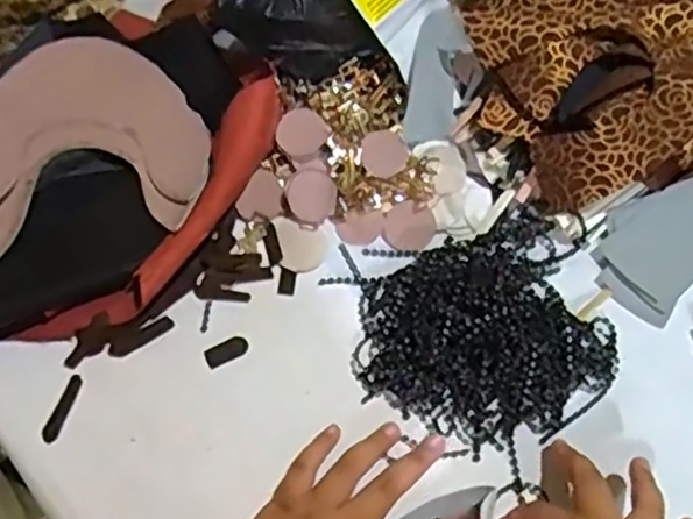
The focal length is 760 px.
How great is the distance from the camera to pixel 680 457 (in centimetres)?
46.6

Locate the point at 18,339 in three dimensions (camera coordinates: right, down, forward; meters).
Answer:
(-0.210, 0.051, 0.486)

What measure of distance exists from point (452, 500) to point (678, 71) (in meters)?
0.303

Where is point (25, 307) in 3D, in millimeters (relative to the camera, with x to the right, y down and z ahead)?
(-201, 30, 475)

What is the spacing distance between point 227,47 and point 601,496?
41.3 cm

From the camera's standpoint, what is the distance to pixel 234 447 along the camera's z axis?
1.537 ft

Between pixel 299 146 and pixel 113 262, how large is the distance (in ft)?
0.480

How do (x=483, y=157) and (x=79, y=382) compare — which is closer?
(x=79, y=382)

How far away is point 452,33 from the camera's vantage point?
0.556m

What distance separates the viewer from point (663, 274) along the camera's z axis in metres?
0.511

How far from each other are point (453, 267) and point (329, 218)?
0.095 m

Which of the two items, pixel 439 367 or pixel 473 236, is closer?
pixel 439 367

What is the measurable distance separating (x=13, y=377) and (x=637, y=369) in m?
0.394

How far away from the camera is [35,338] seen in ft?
1.609

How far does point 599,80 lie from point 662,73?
3.8 cm

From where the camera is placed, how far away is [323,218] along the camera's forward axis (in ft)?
1.727

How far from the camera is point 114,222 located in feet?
1.660

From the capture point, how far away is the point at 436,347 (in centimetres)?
46.6

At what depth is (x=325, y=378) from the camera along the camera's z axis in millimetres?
485

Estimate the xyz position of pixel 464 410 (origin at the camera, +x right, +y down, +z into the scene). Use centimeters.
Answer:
(7.3, 9.3, 47.1)
